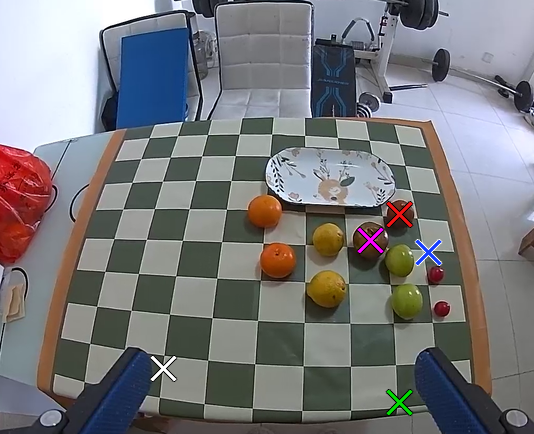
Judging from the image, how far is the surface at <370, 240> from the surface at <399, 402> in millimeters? About 281 millimeters apart.
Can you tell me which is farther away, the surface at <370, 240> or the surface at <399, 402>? That's the surface at <370, 240>.
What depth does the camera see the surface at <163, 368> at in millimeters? Around 471 millimeters.
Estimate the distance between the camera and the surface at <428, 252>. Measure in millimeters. Maybe 569 millimeters.
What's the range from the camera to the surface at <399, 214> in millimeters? I'd say 568 millimeters.
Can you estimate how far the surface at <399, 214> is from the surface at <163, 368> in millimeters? It's about 504 millimeters.
